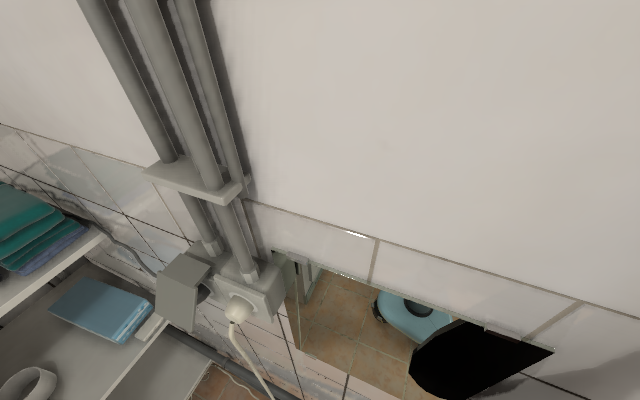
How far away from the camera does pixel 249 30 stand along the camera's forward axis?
0.166m

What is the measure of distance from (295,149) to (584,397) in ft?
1.338

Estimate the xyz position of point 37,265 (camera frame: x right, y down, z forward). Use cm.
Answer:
(-57.2, 13.3, 50.9)

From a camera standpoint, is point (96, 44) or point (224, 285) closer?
point (96, 44)

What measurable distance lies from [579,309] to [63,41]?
520 mm

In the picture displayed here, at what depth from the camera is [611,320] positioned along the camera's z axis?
0.196m

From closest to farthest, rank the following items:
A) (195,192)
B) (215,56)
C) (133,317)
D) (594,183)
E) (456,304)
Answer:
(594,183) < (215,56) < (195,192) < (456,304) < (133,317)

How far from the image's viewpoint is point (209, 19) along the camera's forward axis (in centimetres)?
17.2

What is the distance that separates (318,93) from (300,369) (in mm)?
820

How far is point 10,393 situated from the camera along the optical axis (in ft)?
2.216

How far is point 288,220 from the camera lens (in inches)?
11.16

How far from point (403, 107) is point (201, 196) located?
19.1 centimetres

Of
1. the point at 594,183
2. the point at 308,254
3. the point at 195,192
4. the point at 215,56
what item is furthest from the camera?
the point at 308,254

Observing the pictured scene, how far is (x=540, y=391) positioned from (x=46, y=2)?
0.652 meters

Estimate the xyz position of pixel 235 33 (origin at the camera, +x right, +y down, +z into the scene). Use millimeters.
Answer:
(-57, -113, 171)

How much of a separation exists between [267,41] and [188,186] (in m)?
0.149

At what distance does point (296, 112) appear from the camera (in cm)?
19.2

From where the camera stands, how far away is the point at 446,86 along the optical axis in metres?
0.142

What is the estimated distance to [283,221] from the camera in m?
0.289

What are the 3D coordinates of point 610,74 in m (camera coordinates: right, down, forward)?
(0.131, -0.057, 0.113)

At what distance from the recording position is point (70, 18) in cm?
22.3

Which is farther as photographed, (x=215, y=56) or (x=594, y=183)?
(x=215, y=56)

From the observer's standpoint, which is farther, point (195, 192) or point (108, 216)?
point (108, 216)
